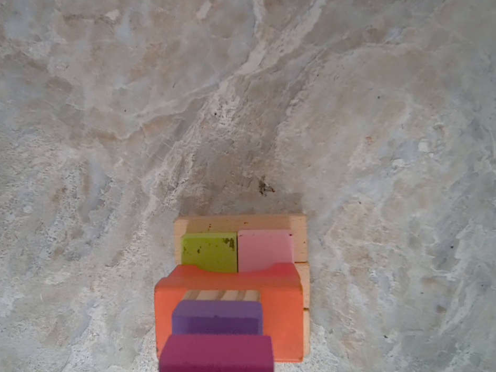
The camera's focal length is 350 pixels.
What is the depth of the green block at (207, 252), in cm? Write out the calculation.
True size ≈ 2.9 cm
Edge pixels: (181, 252), (237, 252)
Size in the image = 237 - 181 = 56 px
Distance from the camera = focal length · true size / size in the image = 350 · 2.9 / 56 = 18.1 cm
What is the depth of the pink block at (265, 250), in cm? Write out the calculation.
True size ≈ 2.8 cm
Edge pixels: (238, 251), (293, 249)
Size in the image = √((293 - 238)² + (251 - 249)²) = 55 px
Distance from the camera = focal length · true size / size in the image = 350 · 2.8 / 55 = 17.8 cm
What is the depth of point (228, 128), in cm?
21.0
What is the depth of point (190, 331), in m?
0.112
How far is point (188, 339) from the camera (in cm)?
9.8
